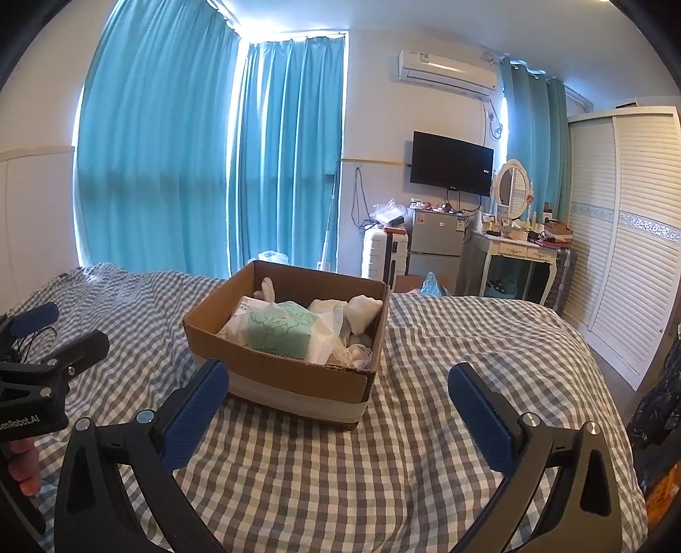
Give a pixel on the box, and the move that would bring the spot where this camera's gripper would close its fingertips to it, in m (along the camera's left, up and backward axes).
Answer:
(294, 374), offset (0.044, -0.046, -0.106)

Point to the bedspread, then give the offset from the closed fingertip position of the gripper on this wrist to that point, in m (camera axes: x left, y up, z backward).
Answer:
[424, 446], offset (-0.097, -0.149, -0.123)

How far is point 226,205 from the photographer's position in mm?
1909

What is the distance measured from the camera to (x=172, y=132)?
1.069 m

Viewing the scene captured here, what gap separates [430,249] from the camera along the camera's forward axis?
1.744 metres

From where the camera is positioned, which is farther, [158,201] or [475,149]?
[475,149]

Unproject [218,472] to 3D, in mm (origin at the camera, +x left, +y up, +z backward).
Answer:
(121, -187, -193)

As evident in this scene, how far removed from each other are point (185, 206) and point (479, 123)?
231.6 cm

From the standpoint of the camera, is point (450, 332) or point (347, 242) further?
point (347, 242)

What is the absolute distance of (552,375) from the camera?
23.5cm

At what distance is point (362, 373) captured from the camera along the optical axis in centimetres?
22.6

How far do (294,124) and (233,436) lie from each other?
86.55 inches

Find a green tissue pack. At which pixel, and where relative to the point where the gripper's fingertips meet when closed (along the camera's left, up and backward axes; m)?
[281, 332], offset (0.068, -0.015, -0.160)

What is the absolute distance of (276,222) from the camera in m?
2.119

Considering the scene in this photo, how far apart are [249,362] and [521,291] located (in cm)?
247.5

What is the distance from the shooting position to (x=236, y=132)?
1.779 m

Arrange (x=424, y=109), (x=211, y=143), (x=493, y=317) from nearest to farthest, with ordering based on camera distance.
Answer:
(x=493, y=317)
(x=211, y=143)
(x=424, y=109)

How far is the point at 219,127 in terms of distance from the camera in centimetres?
154.7

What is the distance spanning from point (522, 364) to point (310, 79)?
2.358 meters

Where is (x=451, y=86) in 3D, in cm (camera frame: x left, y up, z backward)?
(-91.4, 164.2, -154.7)
